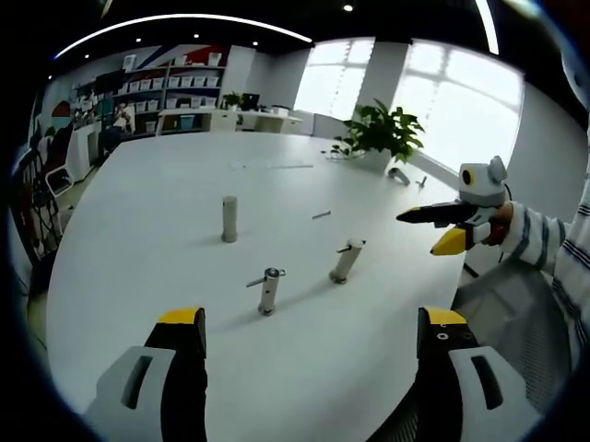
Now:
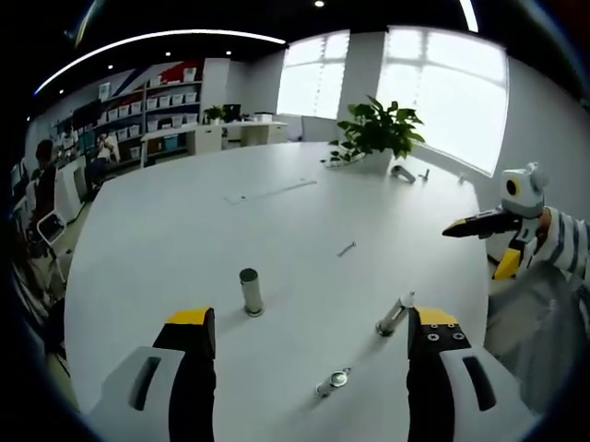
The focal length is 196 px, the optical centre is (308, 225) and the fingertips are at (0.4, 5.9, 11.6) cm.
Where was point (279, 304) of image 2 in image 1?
[252, 238]
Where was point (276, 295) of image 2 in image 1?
[251, 231]
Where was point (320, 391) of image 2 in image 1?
[261, 308]
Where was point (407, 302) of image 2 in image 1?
[356, 244]
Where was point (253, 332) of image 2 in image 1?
[223, 253]
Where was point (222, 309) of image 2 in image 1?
[203, 234]
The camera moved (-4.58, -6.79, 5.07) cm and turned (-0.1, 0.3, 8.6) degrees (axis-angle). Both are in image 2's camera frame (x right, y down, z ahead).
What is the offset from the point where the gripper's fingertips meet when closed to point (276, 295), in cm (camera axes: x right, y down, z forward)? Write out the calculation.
In image 1: (251, 231)
Lens distortion: small
Without the rotation = (251, 231) rotated by (0.1, -0.3, -8.6) degrees = (251, 239)
Disparity in y = 239 - 295 = -56 px
Pixels from centre = 239 - 225 = 14 px
Depth = (focal length * move down - pixels from centre * move ahead) / disparity = (196 * (-6.79) - 14 * 5.07) / (-56) = (-1330.84 - 70.98) / (-56) = -1401.82 / (-56) = 25.0 cm
Right of the camera ≈ -4.3 cm
Down from the camera ≈ 9.4 cm
From the fingertips = (right, down, depth) - fingertips = (-4.3, 9.4, 25.0) - (0.4, 5.9, 11.6) = (-4.7, 3.5, 13.4) cm
Between the fingers? no
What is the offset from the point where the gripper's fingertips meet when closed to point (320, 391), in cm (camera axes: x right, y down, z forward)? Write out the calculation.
In image 1: (261, 308)
Lens distortion: too large to triangulate
Depth ≈ 13.3 cm
Right of the camera ≈ 1.1 cm
Down from the camera ≈ 15.5 cm
From the fingertips = (right, down, depth) - fingertips = (1.1, 15.5, 13.3) - (0.4, 5.9, 11.6) = (0.7, 9.6, 1.7) cm
Between the fingers? no
